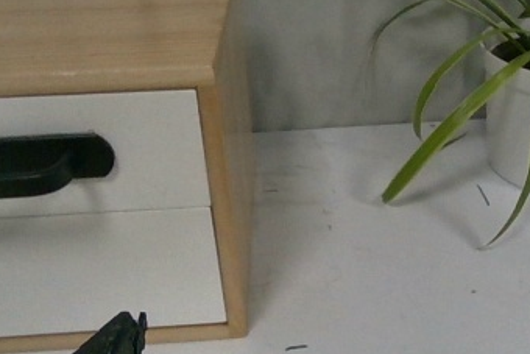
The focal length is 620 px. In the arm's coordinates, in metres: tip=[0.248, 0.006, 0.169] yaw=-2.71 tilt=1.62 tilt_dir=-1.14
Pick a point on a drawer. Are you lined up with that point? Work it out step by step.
Drawer: pixel (55, 273)
Going straight down, the gripper lands: below the image
Error right in the image ≈ -0.187 m
Error up in the image ≈ 0.254 m
Image right, in the arm's axes = (cos(yaw), sin(yaw)) = (cos(-2.71), sin(-2.71)) = (-0.908, -0.418)
Image up, in the arm's axes = (-sin(yaw), cos(yaw)) = (0.418, -0.908)
Move = error right × image right + error up × image up = -0.187 × (-0.908, -0.418) + 0.254 × (0.418, -0.908) = (0.276, -0.152) m
Goal = tip + move = (0.248, 0.006) + (0.276, -0.152) = (0.524, -0.146) m
Distance to move = √(0.276² + (-0.152)²) = 0.315 m
Lined up (within 0.02 m)? 0.315 ≥ 0.02, so no
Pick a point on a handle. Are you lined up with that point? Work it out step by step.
Handle: pixel (7, 167)
Going straight down, the gripper lands: below the image
Error right in the image ≈ -0.185 m
Error up in the image ≈ 0.228 m
Image right, in the arm's axes = (cos(yaw), sin(yaw)) = (cos(-2.71), sin(-2.71)) = (-0.908, -0.418)
Image up, in the arm's axes = (-sin(yaw), cos(yaw)) = (0.418, -0.908)
Move = error right × image right + error up × image up = -0.185 × (-0.908, -0.418) + 0.228 × (0.418, -0.908) = (0.263, -0.130) m
Goal = tip + move = (0.248, 0.006) + (0.263, -0.130) = (0.511, -0.124) m
Distance to move = √(0.263² + (-0.130)²) = 0.293 m
Lined up (within 0.02 m)? 0.293 ≥ 0.02, so no
